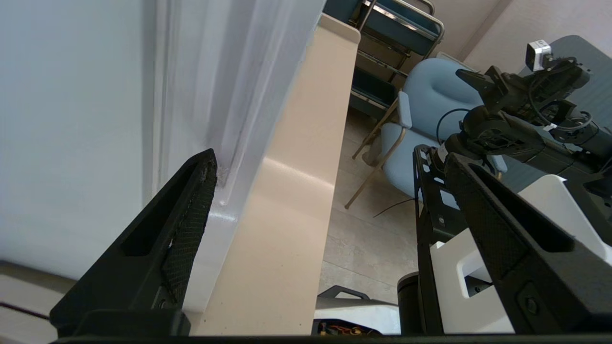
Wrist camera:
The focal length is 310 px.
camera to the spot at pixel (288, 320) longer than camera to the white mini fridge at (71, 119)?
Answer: yep
